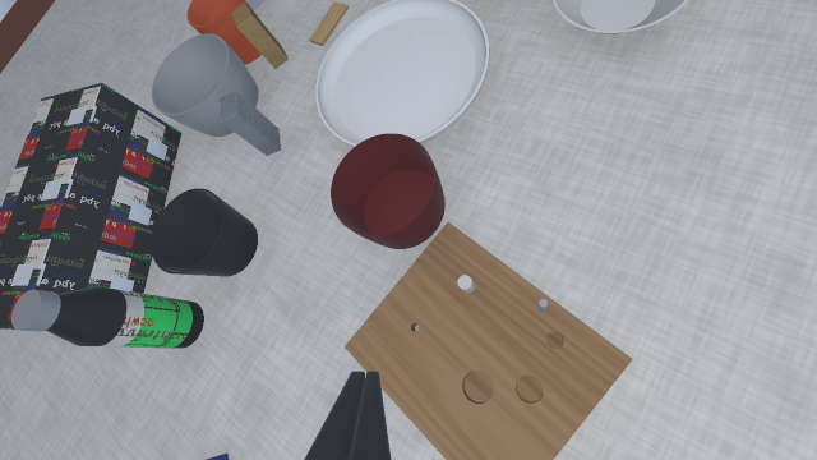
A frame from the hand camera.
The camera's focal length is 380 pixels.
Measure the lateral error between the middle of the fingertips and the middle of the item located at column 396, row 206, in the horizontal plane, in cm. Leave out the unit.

16

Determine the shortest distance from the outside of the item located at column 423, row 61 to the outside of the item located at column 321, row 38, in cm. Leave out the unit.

4

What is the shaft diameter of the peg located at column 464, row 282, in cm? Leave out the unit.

1

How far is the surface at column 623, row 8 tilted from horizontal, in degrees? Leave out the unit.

0

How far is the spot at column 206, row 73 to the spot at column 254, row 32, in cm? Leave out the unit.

11

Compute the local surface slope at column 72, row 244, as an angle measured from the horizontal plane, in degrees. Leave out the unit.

90

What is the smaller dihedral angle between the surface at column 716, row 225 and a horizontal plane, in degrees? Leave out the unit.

0

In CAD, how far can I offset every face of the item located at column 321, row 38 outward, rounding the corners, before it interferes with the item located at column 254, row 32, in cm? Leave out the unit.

4

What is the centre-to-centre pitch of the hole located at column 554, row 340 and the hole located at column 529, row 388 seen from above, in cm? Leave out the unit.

4

